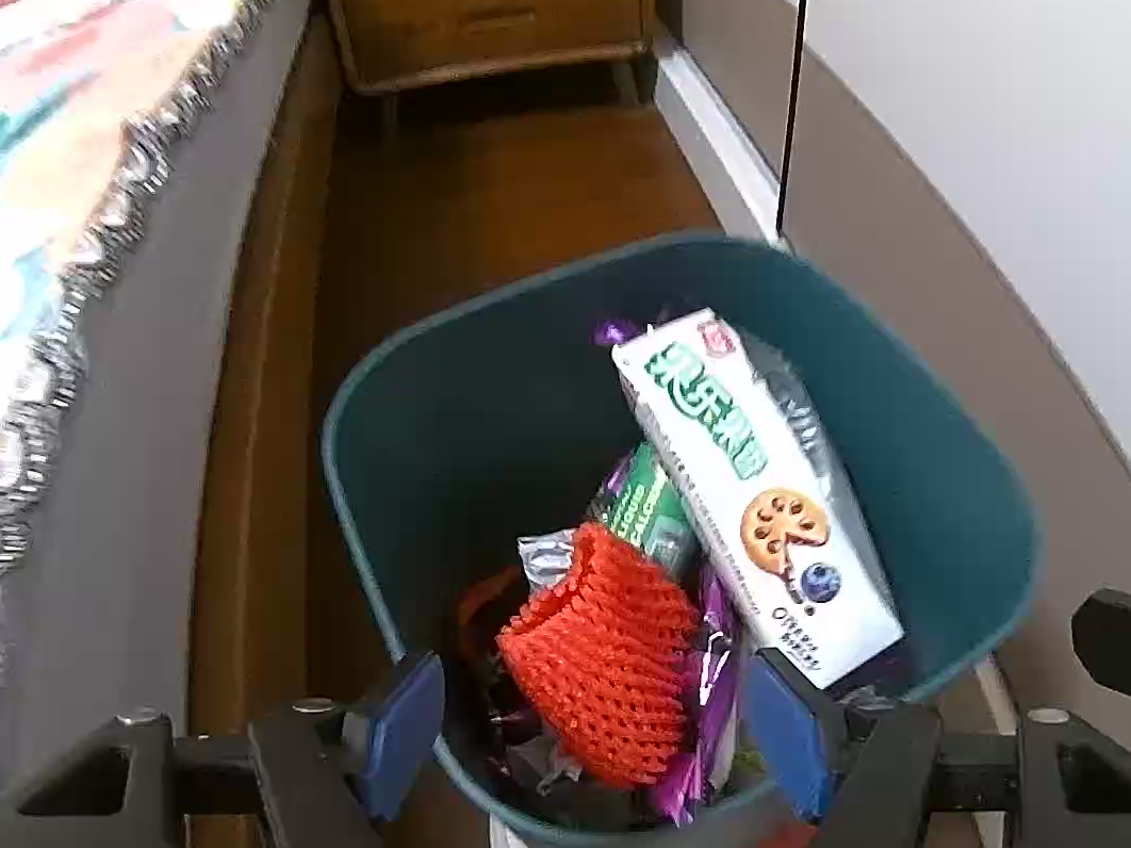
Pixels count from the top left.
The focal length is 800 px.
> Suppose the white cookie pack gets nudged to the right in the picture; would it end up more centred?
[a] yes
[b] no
b
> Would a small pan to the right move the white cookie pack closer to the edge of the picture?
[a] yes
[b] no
b
